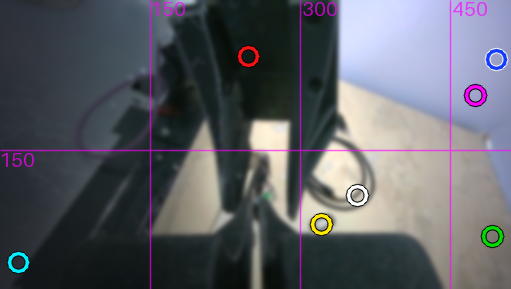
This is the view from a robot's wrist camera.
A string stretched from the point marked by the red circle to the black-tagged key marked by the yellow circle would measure 36 centimetres.
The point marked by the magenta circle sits 67 centimetres from the camera.
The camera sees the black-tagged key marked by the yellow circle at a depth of 44 centimetres.
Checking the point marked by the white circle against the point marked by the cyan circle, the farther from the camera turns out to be the point marked by the white circle.
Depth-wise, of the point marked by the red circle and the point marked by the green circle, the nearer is the point marked by the red circle.
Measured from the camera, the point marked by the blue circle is 59 centimetres away.
